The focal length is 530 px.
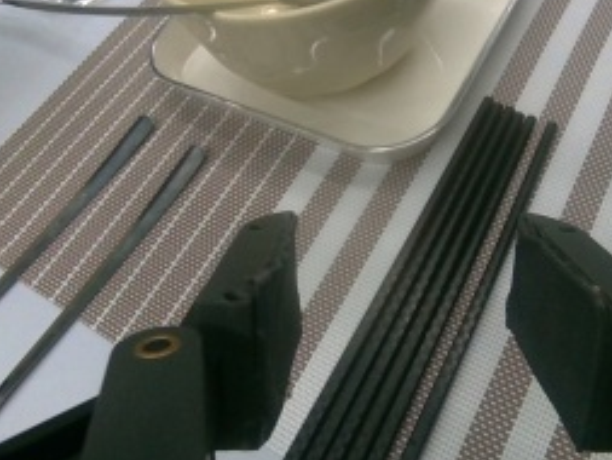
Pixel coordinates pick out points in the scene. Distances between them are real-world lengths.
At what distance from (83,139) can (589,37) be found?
0.24 meters

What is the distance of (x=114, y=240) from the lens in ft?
0.75

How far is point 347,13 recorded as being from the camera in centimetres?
16.8

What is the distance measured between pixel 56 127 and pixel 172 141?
6.7 cm

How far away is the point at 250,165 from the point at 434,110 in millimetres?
83

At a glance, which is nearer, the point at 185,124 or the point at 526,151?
the point at 526,151

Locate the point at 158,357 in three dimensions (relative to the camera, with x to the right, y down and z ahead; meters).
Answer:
(-0.018, 0.016, 0.068)

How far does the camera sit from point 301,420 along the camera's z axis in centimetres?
17.6

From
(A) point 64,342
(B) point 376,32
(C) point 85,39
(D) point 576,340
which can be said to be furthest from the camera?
(C) point 85,39

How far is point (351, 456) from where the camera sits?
0.16 meters

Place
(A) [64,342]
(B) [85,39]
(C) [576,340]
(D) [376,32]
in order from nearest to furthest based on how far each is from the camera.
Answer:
1. (C) [576,340]
2. (D) [376,32]
3. (A) [64,342]
4. (B) [85,39]

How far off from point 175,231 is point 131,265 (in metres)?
0.02

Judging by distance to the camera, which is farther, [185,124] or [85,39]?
[85,39]

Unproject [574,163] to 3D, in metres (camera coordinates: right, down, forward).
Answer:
(0.104, -0.026, 0.194)

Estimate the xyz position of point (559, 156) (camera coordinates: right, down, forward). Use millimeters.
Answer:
(100, -29, 197)

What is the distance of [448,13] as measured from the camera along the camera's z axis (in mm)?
245

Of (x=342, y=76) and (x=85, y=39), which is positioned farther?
(x=85, y=39)

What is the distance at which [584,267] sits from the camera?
2.94 inches

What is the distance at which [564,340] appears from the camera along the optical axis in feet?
0.25

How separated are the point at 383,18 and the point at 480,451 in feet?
0.48

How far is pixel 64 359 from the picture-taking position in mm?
209

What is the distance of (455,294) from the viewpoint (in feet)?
0.59

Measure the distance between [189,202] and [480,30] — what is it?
15.3cm
